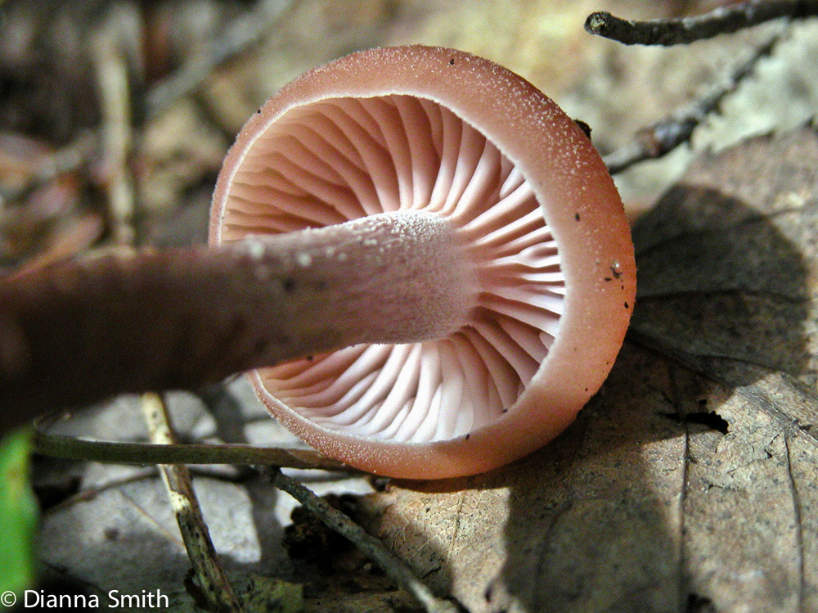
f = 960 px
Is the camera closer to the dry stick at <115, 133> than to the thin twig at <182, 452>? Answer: No
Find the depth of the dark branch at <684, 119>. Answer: Roughly 11.5 cm
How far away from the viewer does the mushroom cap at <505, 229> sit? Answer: Roughly 9.1 cm
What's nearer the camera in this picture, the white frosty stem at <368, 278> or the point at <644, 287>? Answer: The white frosty stem at <368, 278>
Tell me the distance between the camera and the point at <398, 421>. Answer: Roughly 9.7 cm
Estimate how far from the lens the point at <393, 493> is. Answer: Roughly 9.3 cm
